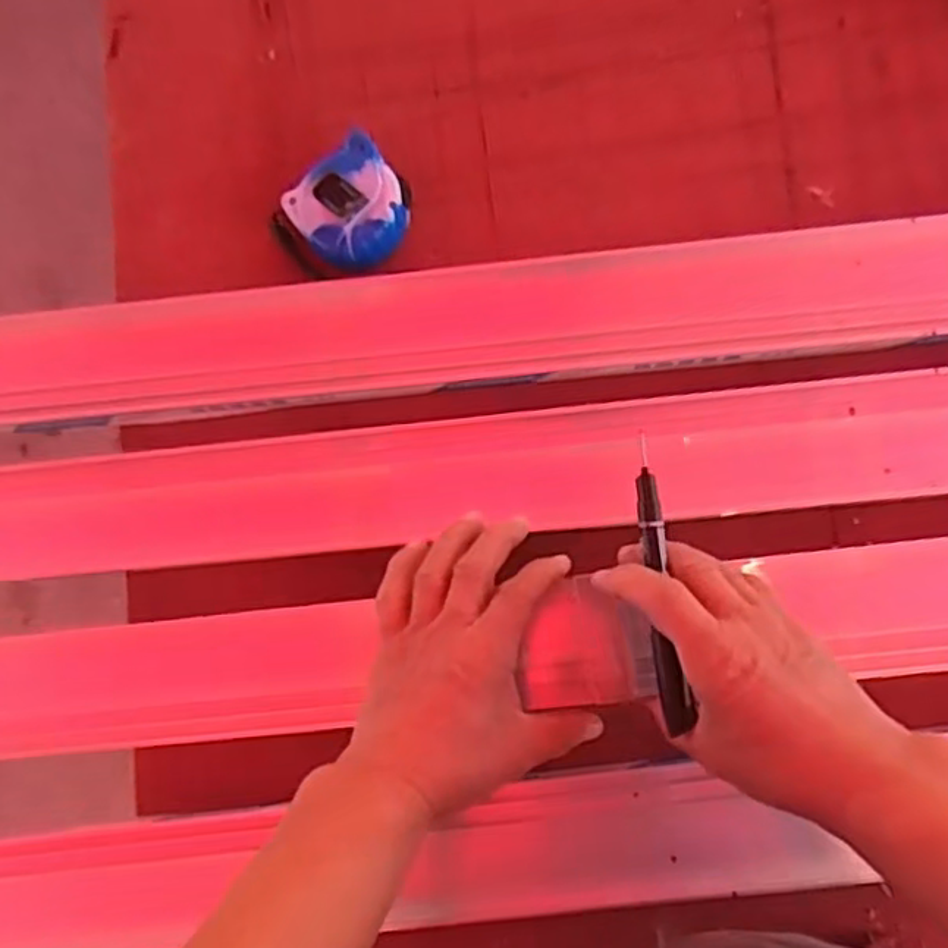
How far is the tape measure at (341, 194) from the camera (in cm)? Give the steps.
Edge pixels: (296, 260), (396, 172)
Real size across the view ≈ 8.4 cm
Size in the image = √((396 − 296)² + (260 − 172)²) = 133 px
Focal length ≈ 880 px
Depth = focal length × real size ÷ size in the image = 880 × 8.4 ÷ 133 = 55.6 cm
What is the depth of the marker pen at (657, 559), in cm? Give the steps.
Edge pixels: (641, 436), (693, 730)
Real size across the view ≈ 14.8 cm
Size in the image = √((693 − 641)² + (730 − 436)²) = 299 px
Depth = focal length × real size ÷ size in the image = 880 × 14.8 ÷ 299 = 43.6 cm
